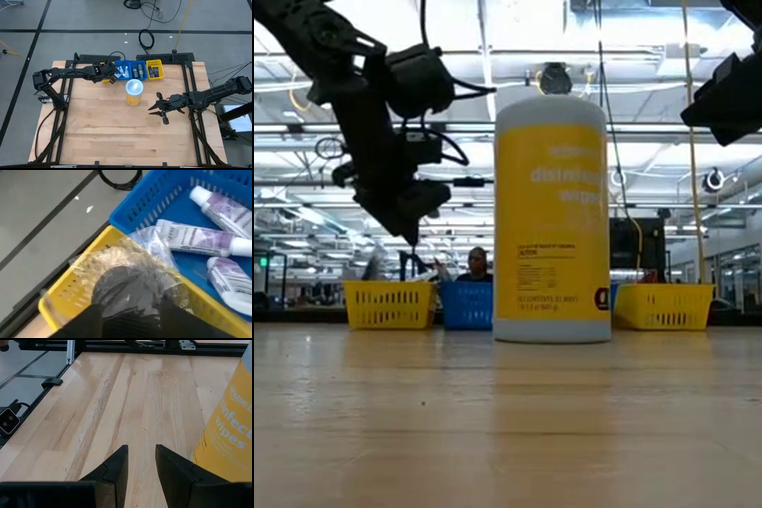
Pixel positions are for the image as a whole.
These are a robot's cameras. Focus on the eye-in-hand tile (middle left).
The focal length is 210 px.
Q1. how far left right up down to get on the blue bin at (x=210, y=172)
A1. Right 87 mm, then up 78 mm

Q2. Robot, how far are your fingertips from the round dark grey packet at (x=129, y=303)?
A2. Approx. 16 mm

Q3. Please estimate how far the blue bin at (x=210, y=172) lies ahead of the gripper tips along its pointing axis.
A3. Approx. 127 mm

